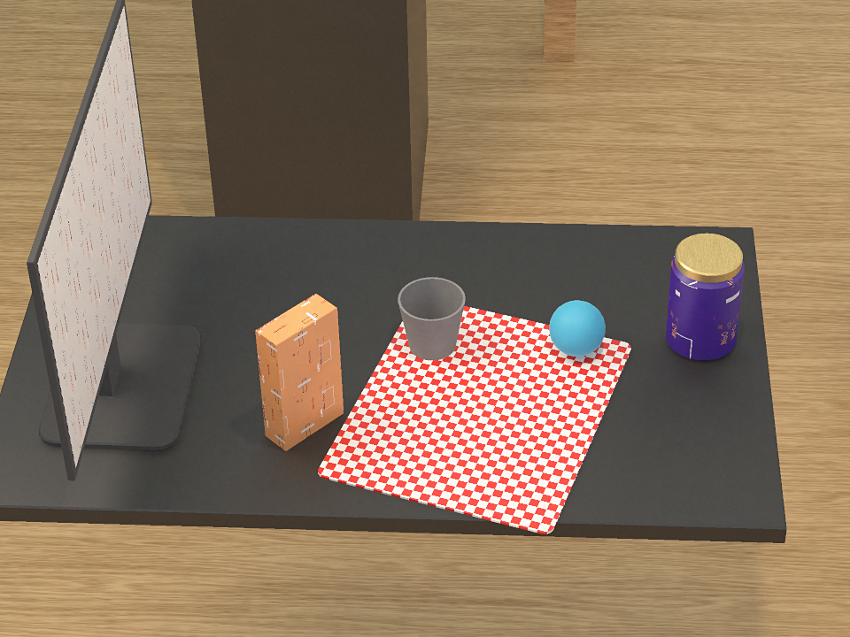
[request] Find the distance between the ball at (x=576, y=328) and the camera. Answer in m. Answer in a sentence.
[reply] The ball at (x=576, y=328) sits 2.44 meters from the camera.
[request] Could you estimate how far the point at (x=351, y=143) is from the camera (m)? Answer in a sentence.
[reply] The distance between the lens and the point at (x=351, y=143) is 3.73 meters.
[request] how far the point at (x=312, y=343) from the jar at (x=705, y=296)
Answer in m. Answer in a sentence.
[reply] Going straight from the point at (x=312, y=343) to the jar at (x=705, y=296) covers 0.48 meters.
